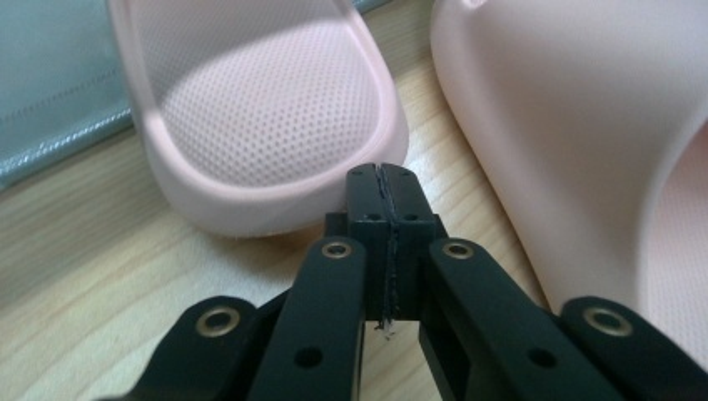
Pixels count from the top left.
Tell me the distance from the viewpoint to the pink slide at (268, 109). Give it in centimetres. 11.3
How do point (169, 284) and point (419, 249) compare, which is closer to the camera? point (419, 249)
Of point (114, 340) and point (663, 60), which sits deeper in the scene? point (114, 340)
